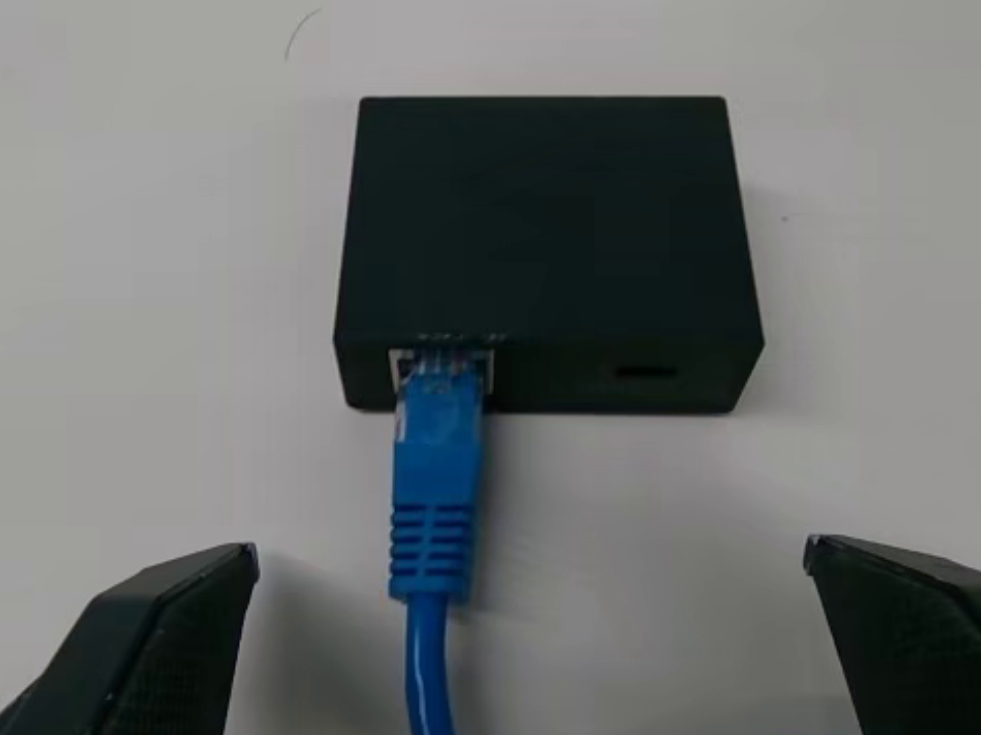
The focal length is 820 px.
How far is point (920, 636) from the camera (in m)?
0.08
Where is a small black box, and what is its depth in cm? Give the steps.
Pixel: (560, 236)
Endpoints: (343, 254), (748, 254)
Size in pixels = 748 - 343 = 405 px
True size ~ 5.6 cm
Distance from the camera = focal length * true size / size in pixels = 820 * 5.6 / 405 = 11.3 cm
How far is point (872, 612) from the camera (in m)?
0.08
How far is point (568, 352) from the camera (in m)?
0.11
